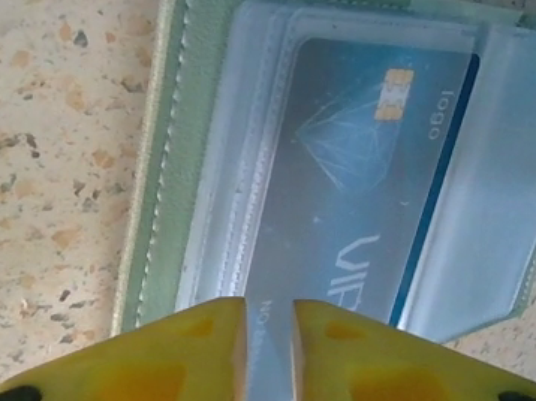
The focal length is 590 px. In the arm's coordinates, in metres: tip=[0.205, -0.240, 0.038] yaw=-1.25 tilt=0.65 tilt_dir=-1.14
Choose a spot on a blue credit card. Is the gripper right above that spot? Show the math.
Blue credit card: pixel (372, 117)
Where the gripper would land: (208, 270)
Offset right in the picture ~ 0.038 m
Offset up in the picture ~ 0.022 m
Picture right, in the arm's axes = (cos(yaw), sin(yaw)) = (cos(-1.25), sin(-1.25)) = (0.315, -0.949)
Picture up, in the arm's axes = (-sin(yaw), cos(yaw)) = (0.949, 0.315)
Move = offset right * picture right + offset up * picture up = 0.038 * (0.315, -0.949) + 0.022 * (0.949, 0.315) = (0.033, -0.029) m
New position = tip + move = (0.205, -0.240) + (0.033, -0.029) = (0.238, -0.269) m
Length of the move = sqrt(0.033**2 + (-0.029)**2) = 0.044 m
Lined up (within 0.02 m)? 0.044 >= 0.02, so no
